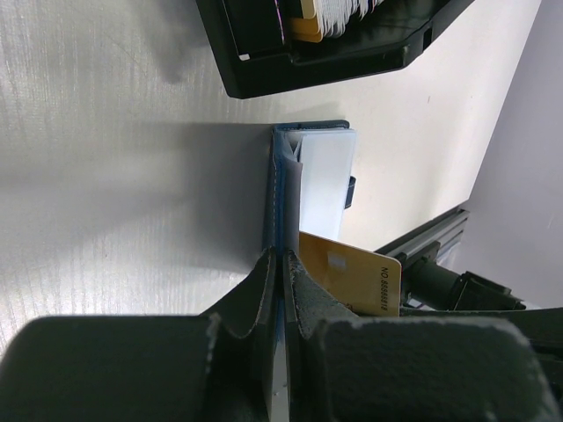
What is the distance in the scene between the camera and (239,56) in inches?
4.82

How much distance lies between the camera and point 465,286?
17.92 inches

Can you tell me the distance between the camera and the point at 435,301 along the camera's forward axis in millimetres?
467

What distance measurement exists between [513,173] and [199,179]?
0.73 m

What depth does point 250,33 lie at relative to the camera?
0.387 feet

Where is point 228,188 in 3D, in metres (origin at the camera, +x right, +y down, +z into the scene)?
(-0.036, -0.016, 0.190)

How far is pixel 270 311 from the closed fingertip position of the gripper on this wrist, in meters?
0.06

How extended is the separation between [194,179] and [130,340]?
146 mm

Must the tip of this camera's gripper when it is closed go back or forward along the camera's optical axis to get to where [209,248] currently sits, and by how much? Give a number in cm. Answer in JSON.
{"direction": "forward", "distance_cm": 4.6}

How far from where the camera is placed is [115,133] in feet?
0.43

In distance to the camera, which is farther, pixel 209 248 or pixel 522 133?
pixel 522 133

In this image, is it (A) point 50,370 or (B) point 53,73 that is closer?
(A) point 50,370

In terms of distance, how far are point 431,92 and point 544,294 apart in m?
0.60

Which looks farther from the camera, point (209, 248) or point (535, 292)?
point (535, 292)

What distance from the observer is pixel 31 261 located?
0.12 metres

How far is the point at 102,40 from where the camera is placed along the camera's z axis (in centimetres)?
11.6

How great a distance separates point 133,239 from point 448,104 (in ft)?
1.33

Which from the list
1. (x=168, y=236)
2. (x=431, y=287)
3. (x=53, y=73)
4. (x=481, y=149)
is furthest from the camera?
(x=481, y=149)

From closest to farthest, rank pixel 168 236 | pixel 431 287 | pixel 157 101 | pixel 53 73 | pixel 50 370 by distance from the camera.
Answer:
pixel 50 370
pixel 53 73
pixel 157 101
pixel 168 236
pixel 431 287

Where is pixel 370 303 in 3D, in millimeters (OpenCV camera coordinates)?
(38, 42, 168)

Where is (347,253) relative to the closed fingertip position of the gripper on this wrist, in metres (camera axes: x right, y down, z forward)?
(0.029, 0.001, 0.021)

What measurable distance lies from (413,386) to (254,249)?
20.4 centimetres

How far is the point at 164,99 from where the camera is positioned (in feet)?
0.46

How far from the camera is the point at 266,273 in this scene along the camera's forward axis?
11.1cm

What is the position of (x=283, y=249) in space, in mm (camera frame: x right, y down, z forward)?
(-4, 13, 140)

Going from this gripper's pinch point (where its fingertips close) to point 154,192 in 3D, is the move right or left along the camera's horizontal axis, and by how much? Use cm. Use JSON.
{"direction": "left", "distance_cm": 6.1}

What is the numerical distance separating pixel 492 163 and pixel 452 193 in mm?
190
